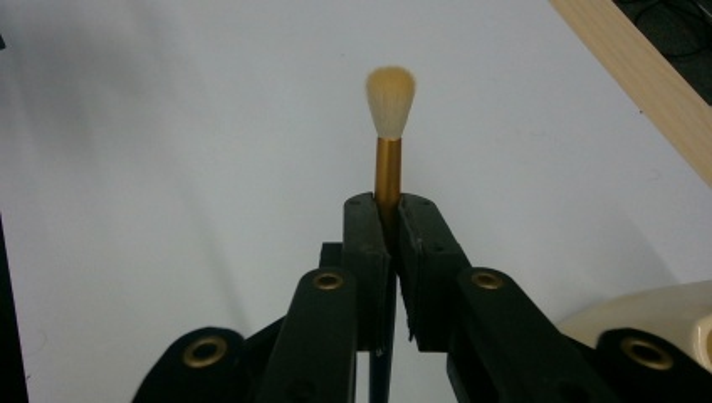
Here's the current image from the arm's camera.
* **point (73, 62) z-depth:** 287 mm
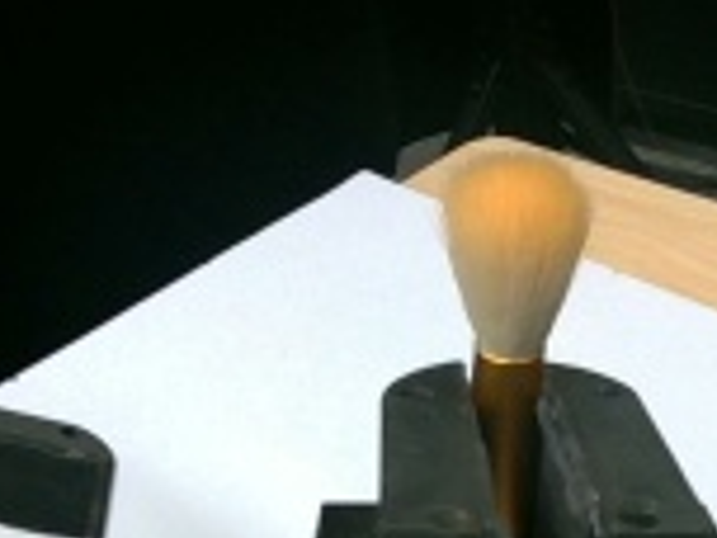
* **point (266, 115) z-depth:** 1492 mm
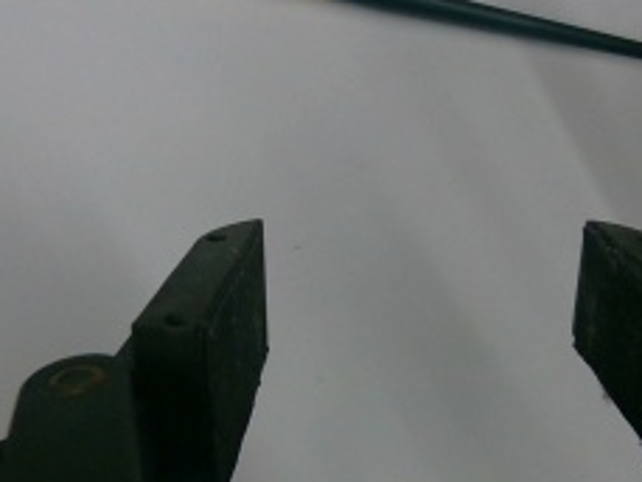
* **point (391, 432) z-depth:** 199 mm
